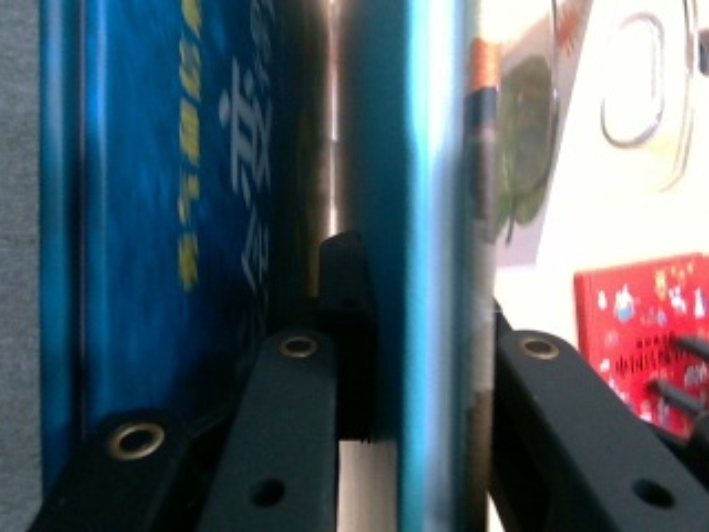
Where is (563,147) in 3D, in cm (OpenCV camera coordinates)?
(11.1, -6.3, 25.9)

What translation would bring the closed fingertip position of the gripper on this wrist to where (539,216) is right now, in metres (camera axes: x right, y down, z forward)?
(0.092, -0.029, 0.148)

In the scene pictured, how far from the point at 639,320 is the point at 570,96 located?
0.285 metres

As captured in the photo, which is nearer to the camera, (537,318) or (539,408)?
(539,408)

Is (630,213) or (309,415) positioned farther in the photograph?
(630,213)

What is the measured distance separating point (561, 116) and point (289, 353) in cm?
24.5

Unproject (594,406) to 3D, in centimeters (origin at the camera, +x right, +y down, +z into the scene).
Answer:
(3.1, 1.8, 6.2)

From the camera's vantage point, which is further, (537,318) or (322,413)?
(537,318)

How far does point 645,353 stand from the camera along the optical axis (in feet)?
1.513

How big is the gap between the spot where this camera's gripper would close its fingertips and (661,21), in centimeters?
28.6

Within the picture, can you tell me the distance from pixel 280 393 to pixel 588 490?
0.037m

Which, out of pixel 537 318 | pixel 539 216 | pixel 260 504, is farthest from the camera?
pixel 537 318

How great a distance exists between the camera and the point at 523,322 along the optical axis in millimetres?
417

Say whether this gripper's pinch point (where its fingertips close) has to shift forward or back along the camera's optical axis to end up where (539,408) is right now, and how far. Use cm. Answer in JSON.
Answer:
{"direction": "back", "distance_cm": 5.0}

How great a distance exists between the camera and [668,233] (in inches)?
19.17

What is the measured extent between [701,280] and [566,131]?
34.0 centimetres

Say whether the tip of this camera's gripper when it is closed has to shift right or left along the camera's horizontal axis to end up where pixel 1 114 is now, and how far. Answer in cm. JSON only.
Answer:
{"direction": "left", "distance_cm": 61.2}

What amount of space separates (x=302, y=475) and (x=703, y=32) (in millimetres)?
638

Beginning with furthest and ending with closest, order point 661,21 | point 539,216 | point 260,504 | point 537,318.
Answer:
point 537,318 > point 661,21 > point 539,216 > point 260,504

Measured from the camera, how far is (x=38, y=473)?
2.709ft

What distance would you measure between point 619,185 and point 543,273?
0.123 meters

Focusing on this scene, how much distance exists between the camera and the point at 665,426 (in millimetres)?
471

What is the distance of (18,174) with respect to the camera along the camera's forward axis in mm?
809

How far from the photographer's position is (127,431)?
60mm

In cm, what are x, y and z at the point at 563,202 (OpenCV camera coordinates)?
(18.6, -5.6, 43.3)

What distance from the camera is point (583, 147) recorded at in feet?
1.451

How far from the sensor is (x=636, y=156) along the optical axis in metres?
0.468
